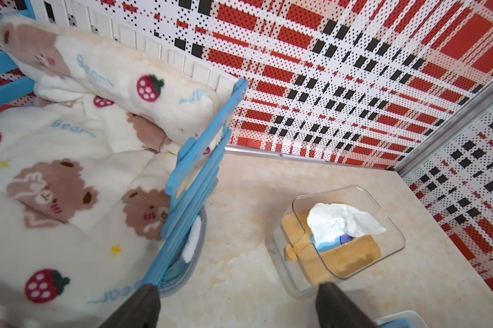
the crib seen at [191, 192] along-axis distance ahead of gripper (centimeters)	13.3
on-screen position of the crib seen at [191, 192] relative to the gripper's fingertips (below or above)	above
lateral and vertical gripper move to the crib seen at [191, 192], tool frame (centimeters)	4.7 left, 3.0 down
